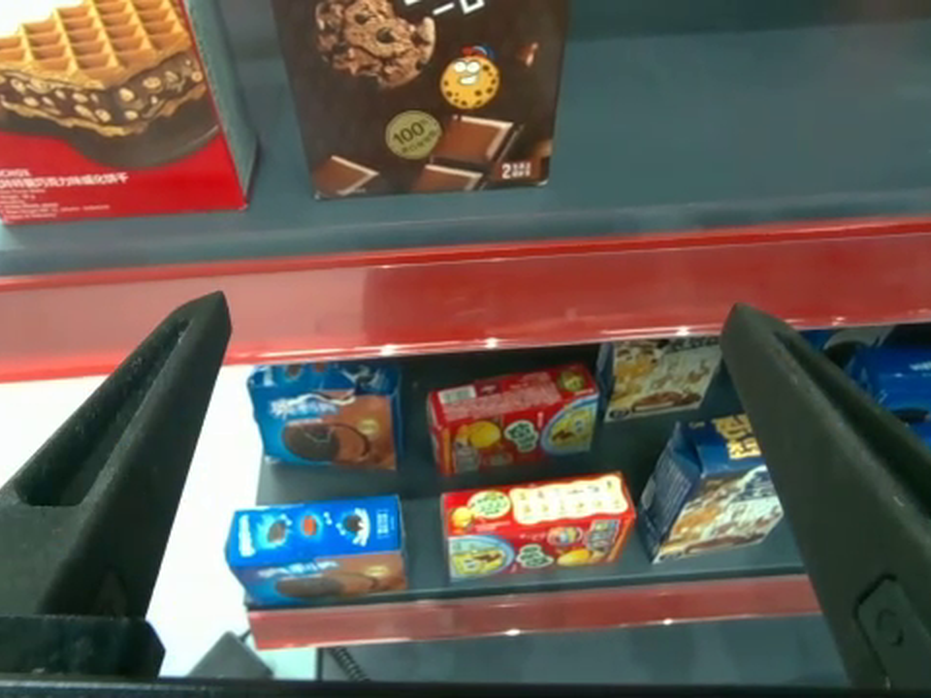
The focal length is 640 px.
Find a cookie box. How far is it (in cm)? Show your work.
Pixel: (544, 524)
Edges: (446, 537), (635, 515)
Size in pixels = sqrt((635 - 446)^2 + (537 - 515)^2) = 190 px
Real size ≈ 13.7 cm
Depth = focal length * real size / size in pixels = 640 * 13.7 / 190 = 46.1 cm
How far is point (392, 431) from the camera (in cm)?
54.4
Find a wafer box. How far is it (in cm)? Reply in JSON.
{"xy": [72, 94], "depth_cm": 18.3}
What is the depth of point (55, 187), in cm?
20.6
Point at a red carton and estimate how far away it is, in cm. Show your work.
Pixel: (509, 419)
Edges: (430, 434), (597, 405)
Size in pixels = sqrt((597 - 430)^2 + (434 - 405)^2) = 169 px
Real size ≈ 14.1 cm
Depth = focal length * real size / size in pixels = 640 * 14.1 / 169 = 53.4 cm
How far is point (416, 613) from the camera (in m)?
0.494
